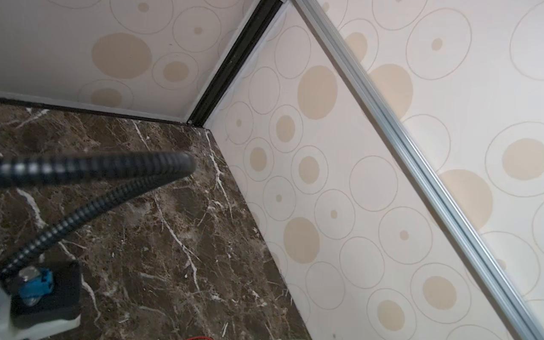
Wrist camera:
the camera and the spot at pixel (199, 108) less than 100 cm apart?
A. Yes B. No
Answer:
A. Yes
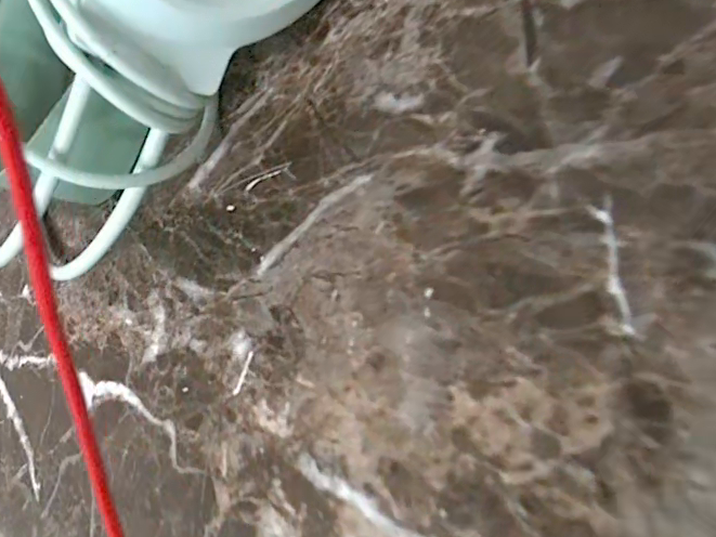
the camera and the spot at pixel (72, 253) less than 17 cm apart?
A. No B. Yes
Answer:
A. No
